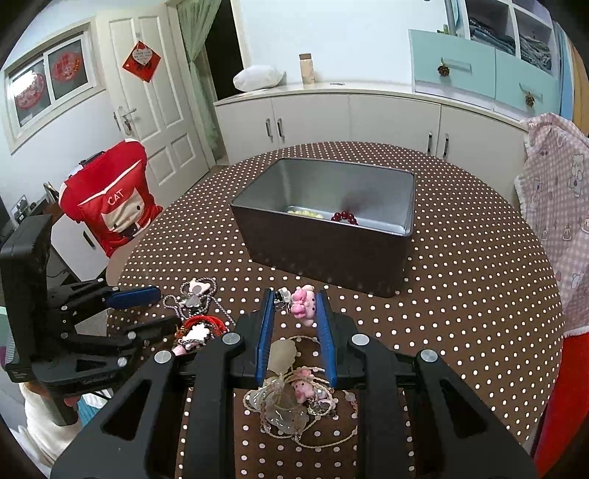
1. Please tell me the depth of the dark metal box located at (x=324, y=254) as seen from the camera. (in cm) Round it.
17 centimeters or so.
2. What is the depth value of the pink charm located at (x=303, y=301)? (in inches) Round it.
Looks like 5 inches.
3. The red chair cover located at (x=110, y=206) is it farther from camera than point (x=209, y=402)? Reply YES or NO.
YES
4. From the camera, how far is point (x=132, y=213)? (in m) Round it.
The depth is 0.77 meters.
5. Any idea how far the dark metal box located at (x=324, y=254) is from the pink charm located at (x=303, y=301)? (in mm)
I get 59 millimeters.
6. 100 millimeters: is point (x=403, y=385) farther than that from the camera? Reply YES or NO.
NO
